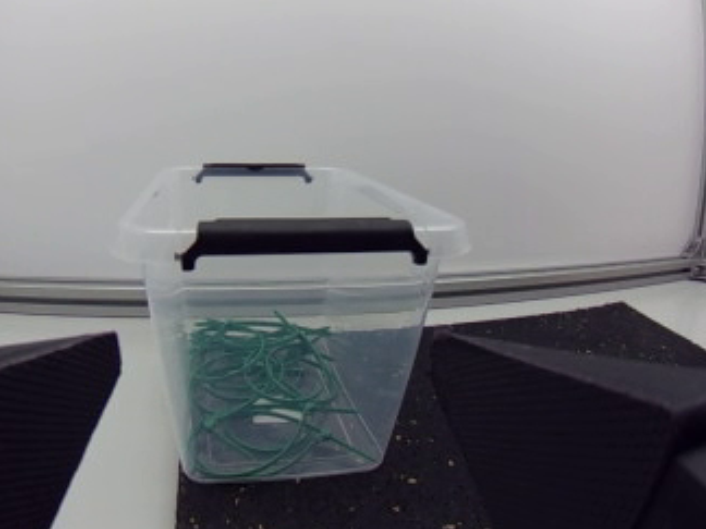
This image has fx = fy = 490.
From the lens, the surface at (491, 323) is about 60cm away.
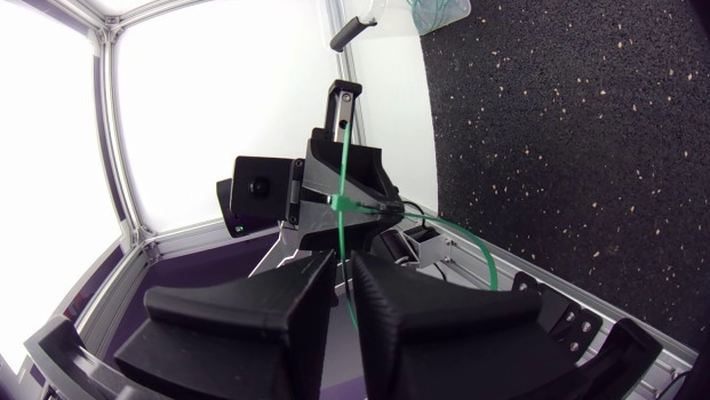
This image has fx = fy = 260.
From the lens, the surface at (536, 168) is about 27cm away.
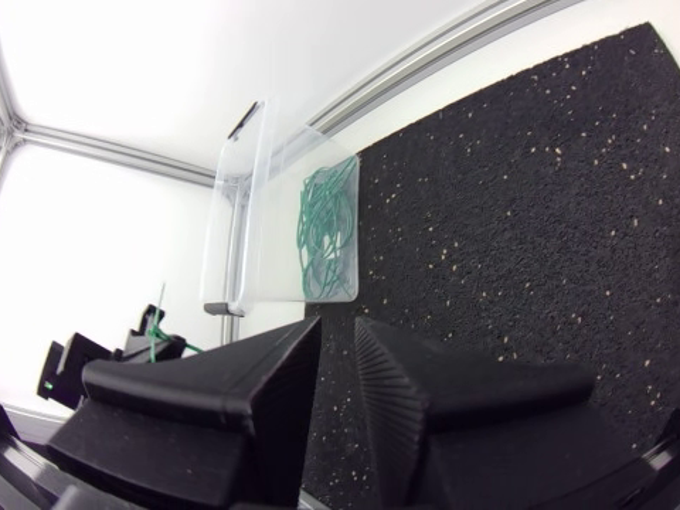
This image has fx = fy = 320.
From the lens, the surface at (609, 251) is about 20cm away.
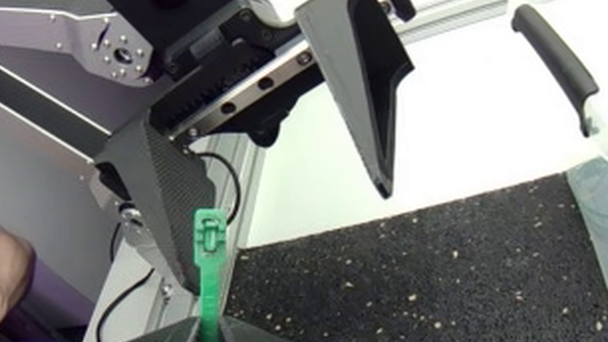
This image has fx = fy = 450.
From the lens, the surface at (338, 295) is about 40cm away.
